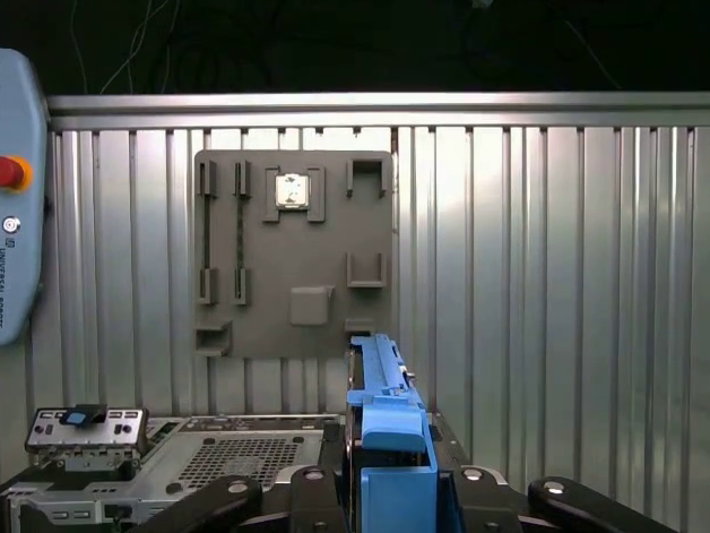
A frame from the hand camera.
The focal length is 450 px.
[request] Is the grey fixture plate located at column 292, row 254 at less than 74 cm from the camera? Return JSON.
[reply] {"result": true}
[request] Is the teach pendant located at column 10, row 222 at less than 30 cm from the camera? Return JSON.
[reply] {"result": false}
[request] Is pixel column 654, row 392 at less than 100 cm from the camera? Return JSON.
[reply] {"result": true}
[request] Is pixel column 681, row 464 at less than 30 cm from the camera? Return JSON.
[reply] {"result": false}
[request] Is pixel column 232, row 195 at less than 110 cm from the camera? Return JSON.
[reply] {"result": true}
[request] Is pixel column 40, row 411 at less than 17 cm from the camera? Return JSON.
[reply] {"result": false}
